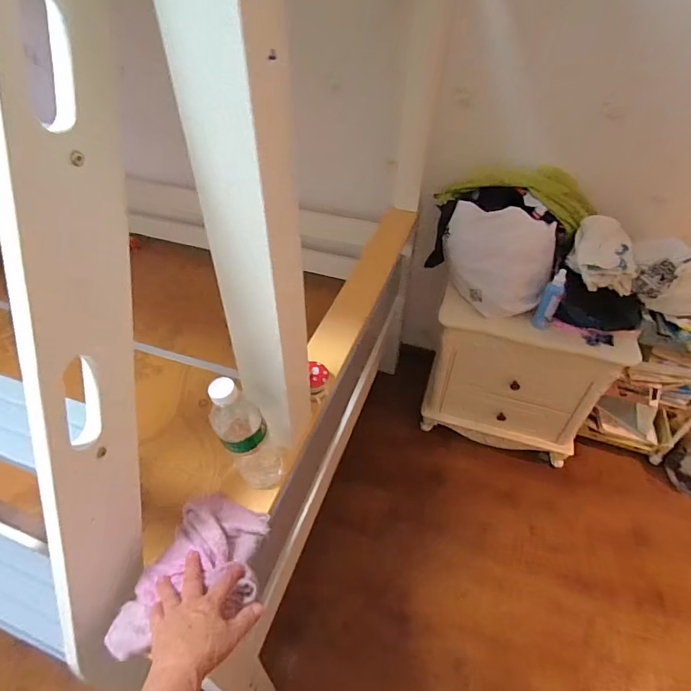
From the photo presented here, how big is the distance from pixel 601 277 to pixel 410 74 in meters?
0.74

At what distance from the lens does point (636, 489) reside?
141.2 centimetres

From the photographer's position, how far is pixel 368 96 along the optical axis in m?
1.22

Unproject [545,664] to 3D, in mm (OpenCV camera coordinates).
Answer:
(526, 839, 1123)

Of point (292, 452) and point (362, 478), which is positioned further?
point (362, 478)

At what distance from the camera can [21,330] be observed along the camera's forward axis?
1.199ft

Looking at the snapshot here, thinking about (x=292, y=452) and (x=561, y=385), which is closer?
(x=292, y=452)

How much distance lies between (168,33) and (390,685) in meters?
1.34

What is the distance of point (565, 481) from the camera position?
1458mm

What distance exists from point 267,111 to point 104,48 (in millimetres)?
1007

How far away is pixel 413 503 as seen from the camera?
4.736 ft

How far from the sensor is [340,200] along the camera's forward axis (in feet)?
4.64

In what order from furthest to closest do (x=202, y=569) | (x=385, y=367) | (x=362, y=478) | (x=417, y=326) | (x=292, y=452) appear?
(x=417, y=326)
(x=385, y=367)
(x=362, y=478)
(x=292, y=452)
(x=202, y=569)

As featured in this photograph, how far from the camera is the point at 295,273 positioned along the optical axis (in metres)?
1.58

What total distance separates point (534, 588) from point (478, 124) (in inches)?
55.00

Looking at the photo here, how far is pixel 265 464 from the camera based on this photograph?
63.4 centimetres

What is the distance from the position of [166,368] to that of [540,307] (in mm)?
1141

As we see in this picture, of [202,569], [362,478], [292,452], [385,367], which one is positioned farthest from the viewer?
[385,367]

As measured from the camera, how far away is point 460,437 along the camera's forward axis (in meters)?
1.58

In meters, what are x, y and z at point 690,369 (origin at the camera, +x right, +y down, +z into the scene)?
(1.012, 0.071, 1.254)

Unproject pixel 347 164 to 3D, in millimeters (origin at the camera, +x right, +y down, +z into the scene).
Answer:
(6, -569, 1347)

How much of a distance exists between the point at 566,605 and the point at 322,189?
1.45 meters

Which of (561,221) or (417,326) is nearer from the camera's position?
(561,221)
